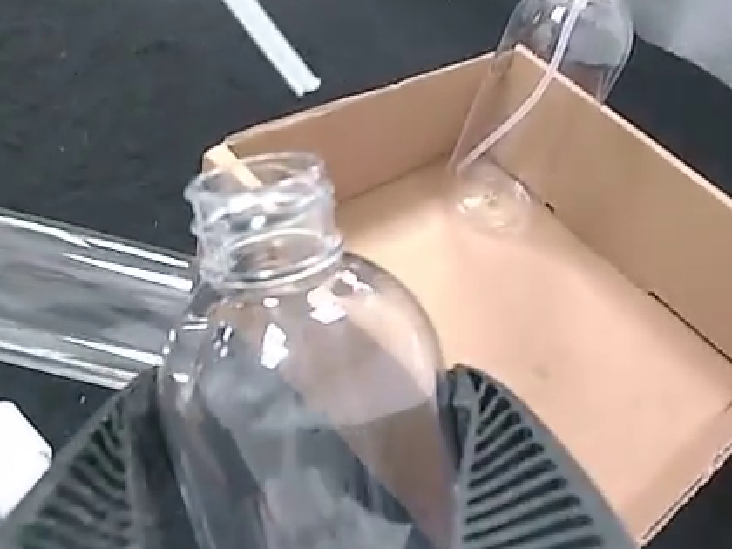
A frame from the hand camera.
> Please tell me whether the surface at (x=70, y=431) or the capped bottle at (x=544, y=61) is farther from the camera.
Farther: the capped bottle at (x=544, y=61)
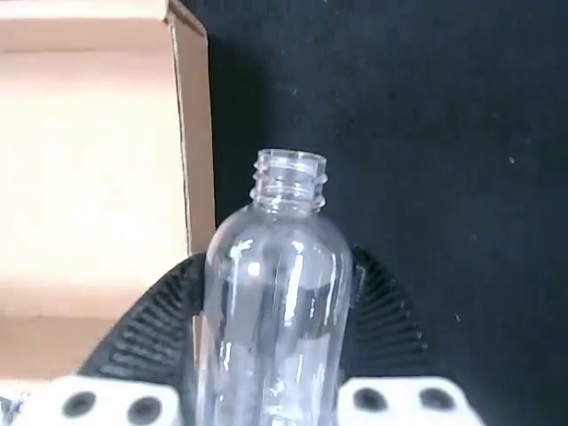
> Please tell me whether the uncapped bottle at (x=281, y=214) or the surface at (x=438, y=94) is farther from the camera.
Farther: the surface at (x=438, y=94)
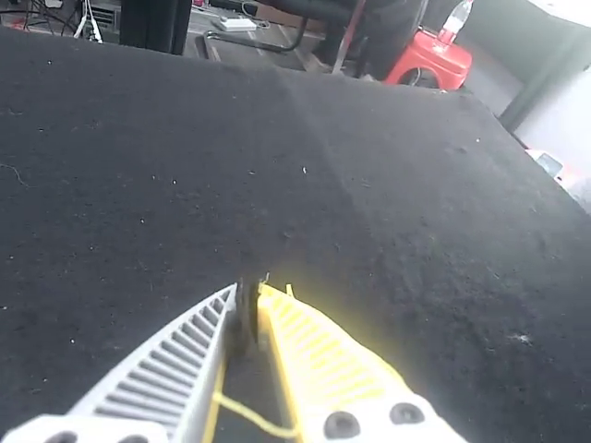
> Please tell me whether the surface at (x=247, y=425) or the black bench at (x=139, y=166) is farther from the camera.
Farther: the black bench at (x=139, y=166)
